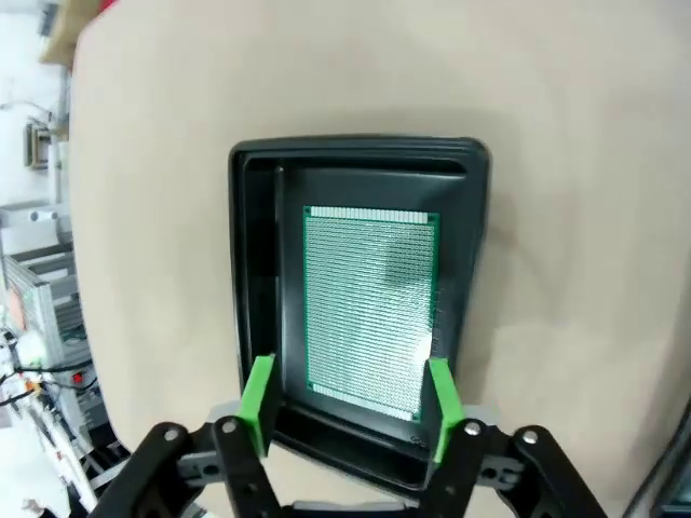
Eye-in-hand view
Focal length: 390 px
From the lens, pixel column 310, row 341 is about 9 inches away.
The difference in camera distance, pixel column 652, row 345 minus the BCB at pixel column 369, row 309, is -3 inches.
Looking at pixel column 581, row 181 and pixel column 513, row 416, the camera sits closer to pixel column 581, row 181.
